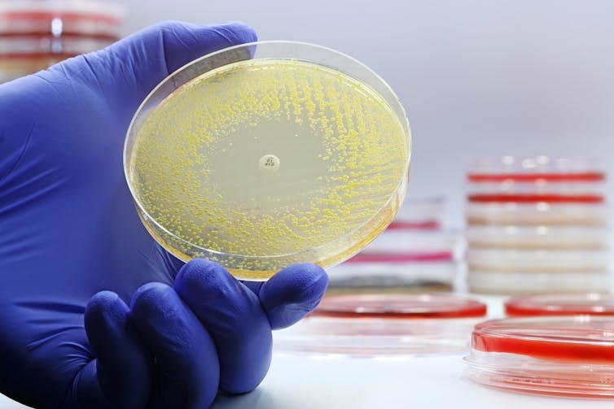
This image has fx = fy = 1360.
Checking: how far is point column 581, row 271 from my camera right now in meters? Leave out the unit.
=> 0.756
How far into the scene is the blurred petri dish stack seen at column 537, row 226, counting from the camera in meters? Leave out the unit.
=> 0.758
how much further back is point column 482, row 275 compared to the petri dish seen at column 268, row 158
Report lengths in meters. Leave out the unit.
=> 0.303
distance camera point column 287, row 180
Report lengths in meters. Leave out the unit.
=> 0.465
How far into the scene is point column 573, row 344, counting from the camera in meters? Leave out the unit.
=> 0.463
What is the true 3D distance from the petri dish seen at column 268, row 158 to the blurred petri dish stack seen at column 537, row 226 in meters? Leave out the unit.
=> 0.322
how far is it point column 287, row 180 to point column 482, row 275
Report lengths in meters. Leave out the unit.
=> 0.330
